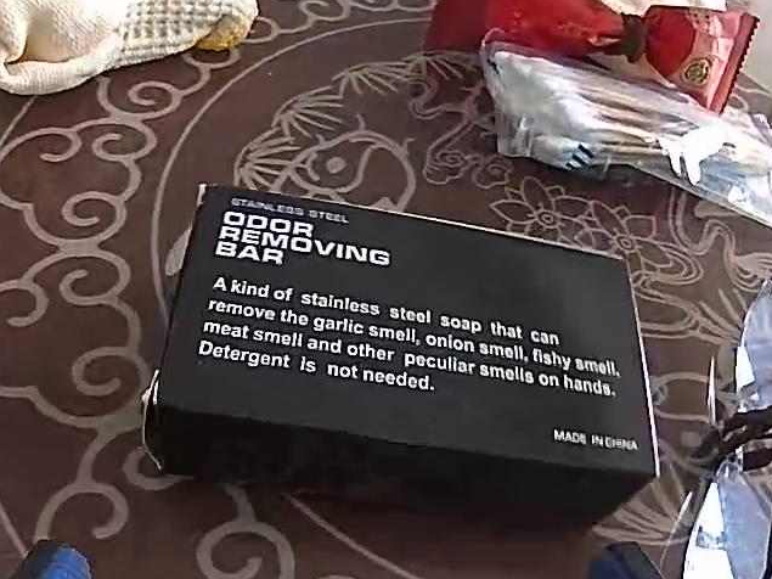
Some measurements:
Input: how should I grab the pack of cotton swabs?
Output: Pinch the clear plastic bag gently so the swabs inside don't bend or spill.
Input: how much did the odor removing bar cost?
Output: Can't tell, no price is visible.
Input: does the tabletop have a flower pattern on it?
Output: Yes, there are flowers drawn in light lines on the brown surface.
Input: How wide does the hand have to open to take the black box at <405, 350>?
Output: ~63 mm
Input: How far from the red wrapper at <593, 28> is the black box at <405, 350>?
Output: ~166 mm
